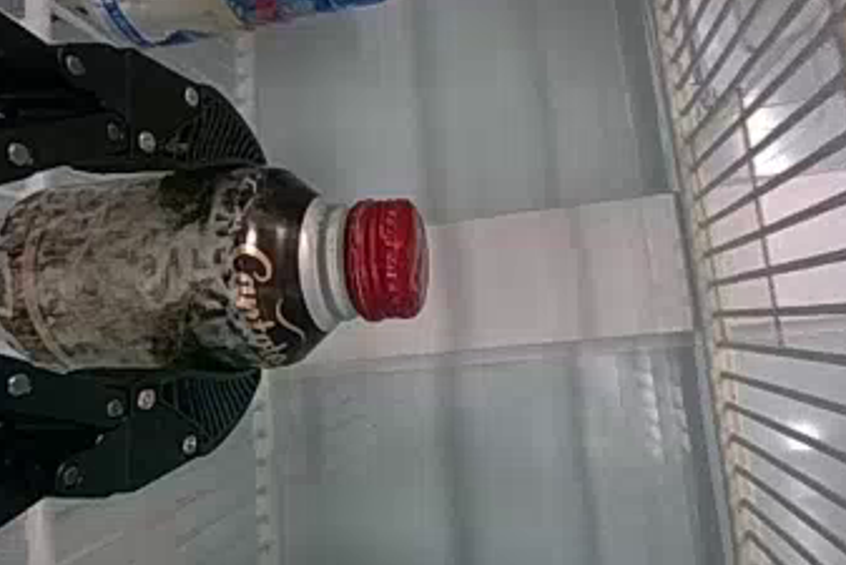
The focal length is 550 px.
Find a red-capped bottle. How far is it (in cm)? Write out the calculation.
Location: (202, 269)
Edges: (207, 172), (207, 367)
Size in the image = 367 − 172 = 195 px
Real size ≈ 5.1 cm
Distance = focal length × real size ÷ size in the image = 550 × 5.1 ÷ 195 = 14.4 cm
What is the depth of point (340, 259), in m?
0.132
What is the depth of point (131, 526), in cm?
24.2
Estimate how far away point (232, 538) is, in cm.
31.9
